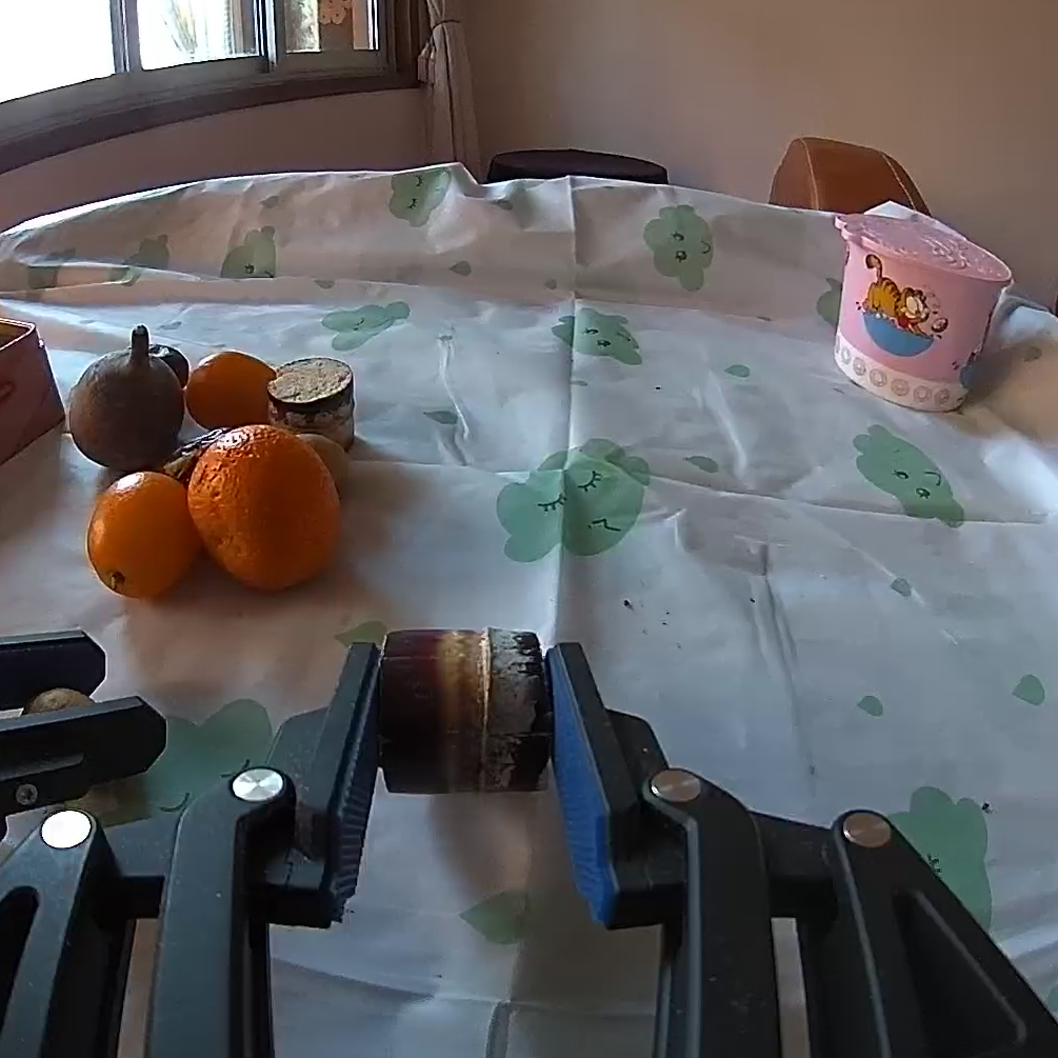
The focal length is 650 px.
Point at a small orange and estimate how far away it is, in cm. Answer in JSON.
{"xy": [261, 494], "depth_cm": 16.2}
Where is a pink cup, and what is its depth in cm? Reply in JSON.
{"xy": [922, 290], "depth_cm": 24.0}
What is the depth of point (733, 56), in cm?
173.4
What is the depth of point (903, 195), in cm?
96.0
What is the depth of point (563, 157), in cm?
197.9
